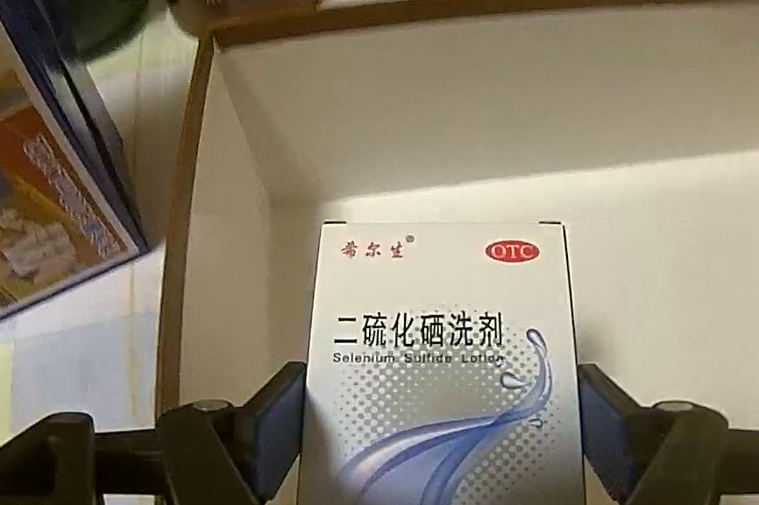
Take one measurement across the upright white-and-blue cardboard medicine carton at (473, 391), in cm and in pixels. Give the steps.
Physical size ≈ 5.7 cm
Edge pixels: (305, 391), (577, 392)
Size in pixels = sqrt((577 - 305)^2 + (392 - 391)^2) = 272 px
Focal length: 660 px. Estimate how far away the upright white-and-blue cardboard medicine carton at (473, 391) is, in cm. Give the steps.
Distance from the camera = focal length * physical size / size in pixels = 660 * 5.7 / 272 = 13.8 cm
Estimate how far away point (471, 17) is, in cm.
23.5
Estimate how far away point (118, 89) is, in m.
0.369
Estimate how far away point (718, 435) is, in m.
0.090
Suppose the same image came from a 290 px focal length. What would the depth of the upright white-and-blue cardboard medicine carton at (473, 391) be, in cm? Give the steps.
Distance from the camera = focal length * physical size / size in pixels = 290 * 5.7 / 272 = 6.1 cm
